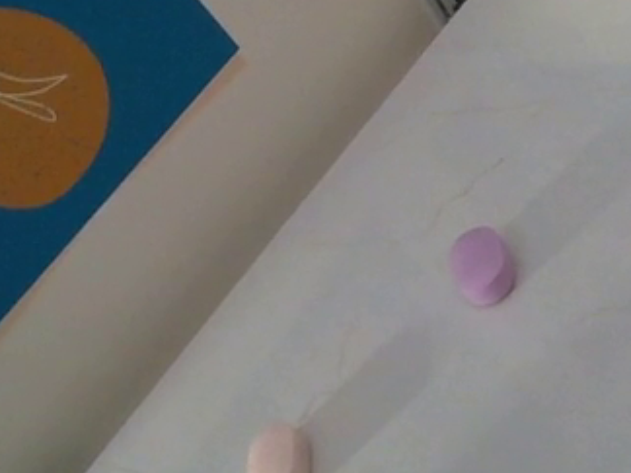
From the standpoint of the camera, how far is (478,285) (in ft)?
1.69

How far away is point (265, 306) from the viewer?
0.69m

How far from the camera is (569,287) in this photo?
493 mm

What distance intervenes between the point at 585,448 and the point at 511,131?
1.013 ft

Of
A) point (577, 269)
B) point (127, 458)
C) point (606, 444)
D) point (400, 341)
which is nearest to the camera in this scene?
point (606, 444)

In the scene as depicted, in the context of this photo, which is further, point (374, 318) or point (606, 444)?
point (374, 318)

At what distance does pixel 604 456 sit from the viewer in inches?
15.84

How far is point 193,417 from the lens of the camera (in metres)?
0.65

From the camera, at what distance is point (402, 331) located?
1.855 ft

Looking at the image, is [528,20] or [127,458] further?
[528,20]

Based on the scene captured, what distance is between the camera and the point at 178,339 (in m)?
0.78

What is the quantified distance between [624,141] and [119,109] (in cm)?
43.5

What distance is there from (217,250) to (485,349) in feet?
1.19

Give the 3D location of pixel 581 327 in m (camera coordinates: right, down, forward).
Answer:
(0.168, 0.058, 0.467)

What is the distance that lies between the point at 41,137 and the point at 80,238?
0.09 m

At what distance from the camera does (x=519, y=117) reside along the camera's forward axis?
646 mm

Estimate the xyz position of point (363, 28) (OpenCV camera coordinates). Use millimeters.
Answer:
(53, -225, 843)

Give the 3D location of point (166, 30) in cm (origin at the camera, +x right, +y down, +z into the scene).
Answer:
(-13.3, -18.6, 72.4)

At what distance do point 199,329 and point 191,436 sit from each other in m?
0.12

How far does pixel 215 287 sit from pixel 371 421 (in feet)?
1.03

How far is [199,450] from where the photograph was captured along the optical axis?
617 millimetres

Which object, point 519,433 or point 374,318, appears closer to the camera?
point 519,433

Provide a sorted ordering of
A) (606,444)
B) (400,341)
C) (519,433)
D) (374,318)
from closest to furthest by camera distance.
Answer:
(606,444), (519,433), (400,341), (374,318)
